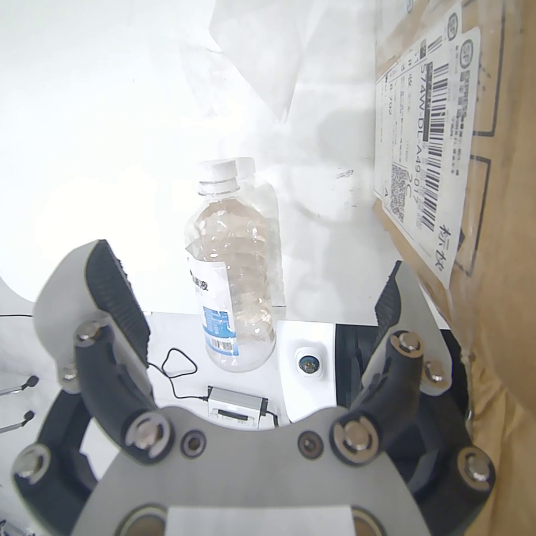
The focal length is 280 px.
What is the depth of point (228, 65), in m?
0.203
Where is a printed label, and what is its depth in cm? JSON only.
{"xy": [209, 276], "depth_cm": 20.5}
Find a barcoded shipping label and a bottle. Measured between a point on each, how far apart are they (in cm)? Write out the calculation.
Barcoded shipping label: pixel (426, 96), depth ≈ 9.8 cm
Bottle: pixel (227, 234), depth ≈ 22.0 cm
Gap across the image ≈ 9.6 cm
Depth gap = 22.0 - 9.8 = 12.2 cm
Total distance = √(gap across the image² + depth gap²) = √(9.6² + 12.2²) = 15.5 cm
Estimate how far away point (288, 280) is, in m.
0.269
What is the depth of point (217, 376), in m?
1.211
